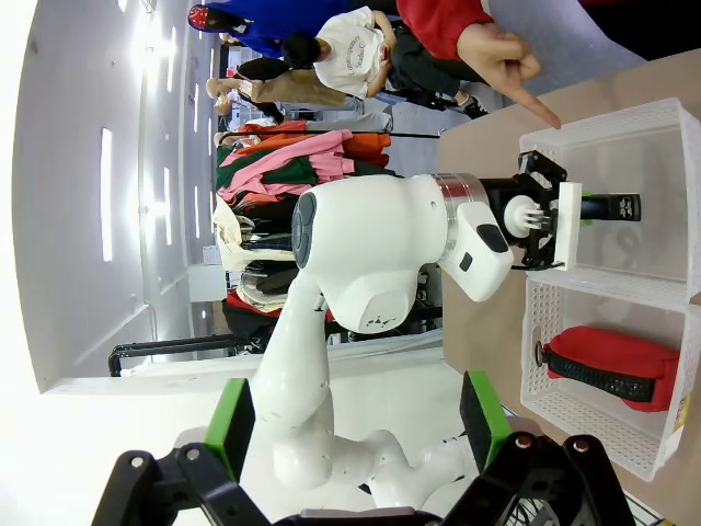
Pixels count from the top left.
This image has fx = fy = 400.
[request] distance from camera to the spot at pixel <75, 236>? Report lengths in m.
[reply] Depth: 2.47 meters.
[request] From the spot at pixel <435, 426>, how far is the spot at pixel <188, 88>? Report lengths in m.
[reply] The distance is about 5.10 meters.
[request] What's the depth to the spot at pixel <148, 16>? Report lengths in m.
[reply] Roughly 3.45 meters from the viewpoint.
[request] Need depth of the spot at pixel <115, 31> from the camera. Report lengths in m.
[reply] Its depth is about 2.79 meters.
